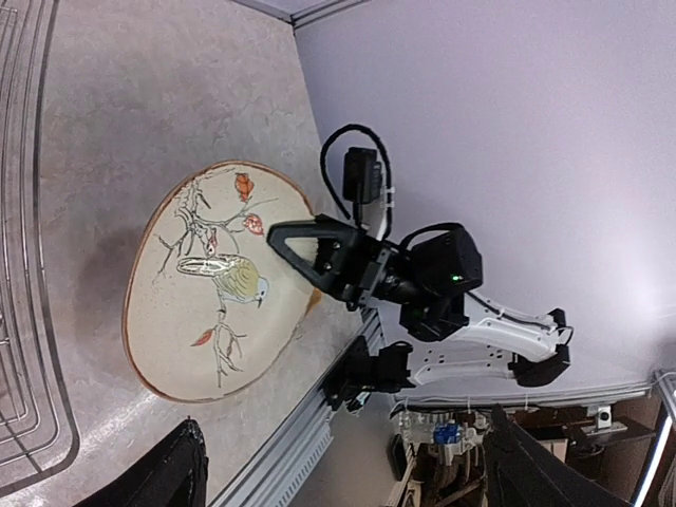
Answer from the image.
Looking down the gripper's axis, the fingertips are behind the cream plate near x=214, y=305 by 0.171 m.
Measured against the claw, the cream plate near x=214, y=305 lies left.
